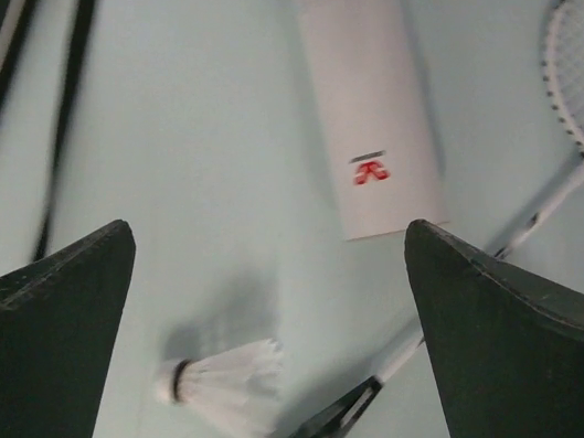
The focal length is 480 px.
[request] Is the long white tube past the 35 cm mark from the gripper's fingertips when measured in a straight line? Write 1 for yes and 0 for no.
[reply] 0
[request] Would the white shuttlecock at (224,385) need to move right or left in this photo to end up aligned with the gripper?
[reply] right
